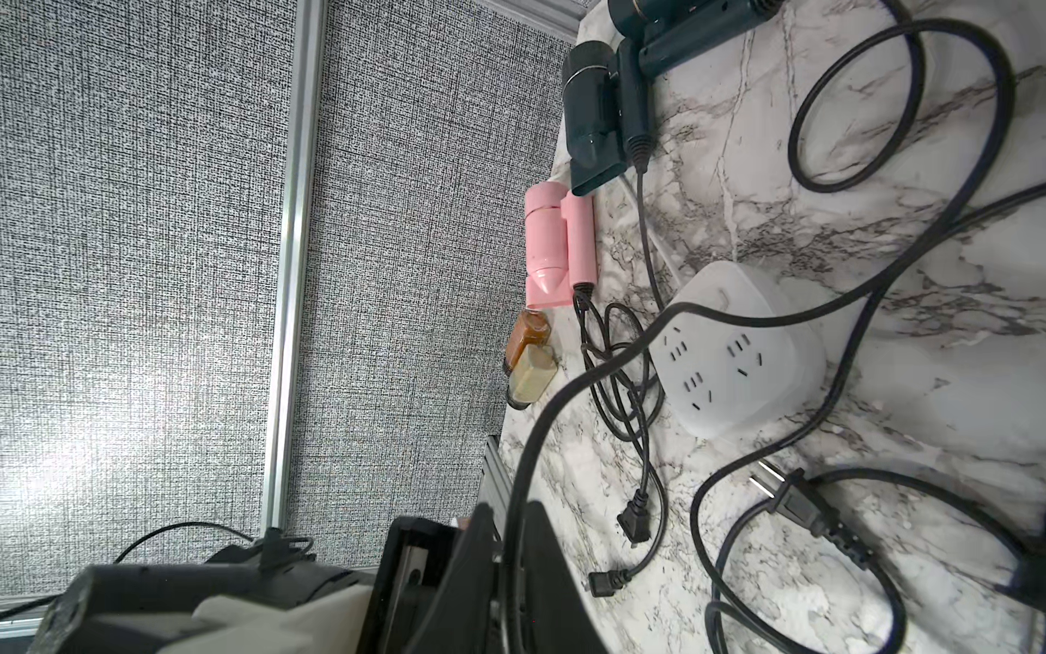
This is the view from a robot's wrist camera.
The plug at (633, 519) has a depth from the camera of 13 in.
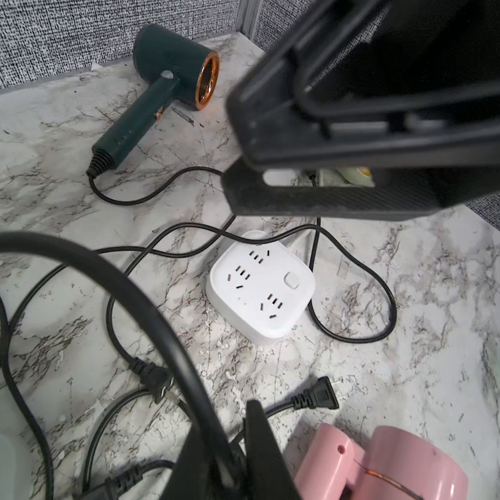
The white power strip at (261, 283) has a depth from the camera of 11 in.
